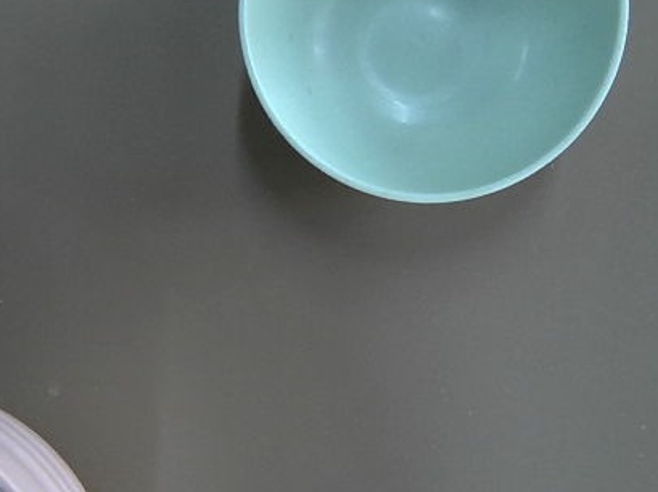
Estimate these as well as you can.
Guess how far the point at (473, 8) is from the lens. Answer in centimeters.
30.7 cm
Guess how far the point at (338, 410) is from the lens. Answer in centimeters.
32.9 cm
Guess how far the point at (267, 47) is from the lens. Answer in centimeters.
27.3 cm
